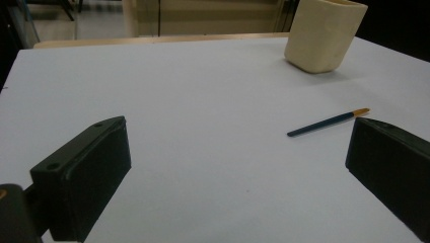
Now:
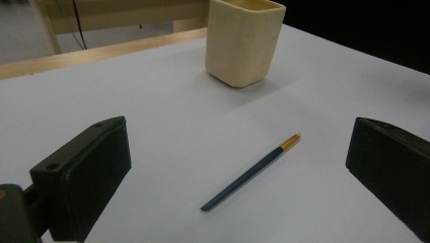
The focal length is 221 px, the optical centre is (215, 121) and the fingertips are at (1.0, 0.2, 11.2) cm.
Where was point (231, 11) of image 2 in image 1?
[319, 4]
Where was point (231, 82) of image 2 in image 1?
[307, 67]
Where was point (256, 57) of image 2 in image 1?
[334, 46]
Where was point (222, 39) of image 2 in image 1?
[306, 29]
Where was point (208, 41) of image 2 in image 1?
[292, 31]
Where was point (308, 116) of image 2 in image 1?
[376, 101]
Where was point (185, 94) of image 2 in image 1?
[267, 71]
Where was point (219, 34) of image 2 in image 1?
[304, 25]
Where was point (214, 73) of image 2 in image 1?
[292, 59]
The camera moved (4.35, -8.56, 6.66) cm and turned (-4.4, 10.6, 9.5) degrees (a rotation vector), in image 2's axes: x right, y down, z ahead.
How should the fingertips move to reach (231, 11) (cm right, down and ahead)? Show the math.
Match in image 1: (319, 4)
Lens distortion: small
Without the rotation = (319, 4) rotated by (4.4, -10.6, -9.5) degrees = (255, -23)
Shift in y = -23 - 11 = -34 px
Pixels from centre = -23 - 121 = -144 px
Depth = (focal length * move down - pixels from centre * move ahead) / shift = (221 * (-8.56) - (-144) * 6.66) / (-34) = (-1891.76 - (-959.04)) / (-34) = -932.72 / (-34) = 27.4 cm
Right of the camera: about 2.1 cm
Down from the camera: about -13.8 cm
From the fingertips = (right, down, depth) - fingertips = (2.1, -13.8, 27.4) - (1.0, 0.2, 11.2) = (1.1, -14.0, 16.2) cm
Would closing now pinch that exact spot? no
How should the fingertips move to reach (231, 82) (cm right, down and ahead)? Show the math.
Match in image 1: (307, 67)
Lens distortion: small
Without the rotation = (307, 67) rotated by (4.4, -10.6, -9.5) degrees = (253, 41)
Shift in y = 41 - 82 = -41 px
Pixels from centre = 41 - 121 = -80 px
Depth = (focal length * move down - pixels from centre * move ahead) / shift = (221 * (-8.56) - (-80) * 6.66) / (-41) = (-1891.76 - (-532.8)) / (-41) = -1358.96 / (-41) = 33.1 cm
Right of the camera = (x - centre x) * depth / focal length = (231 - 215) * 33.1 / 221 = 2.4 cm
Down from the camera = (y - centre y) * depth / focal length = (82 - 121) * 33.1 / 221 = -5.8 cm
From the fingertips = (right, down, depth) - fingertips = (2.4, -5.8, 33.1) - (1.0, 0.2, 11.2) = (1.4, -6.0, 21.9) cm
Would closing now pinch that exact spot? no
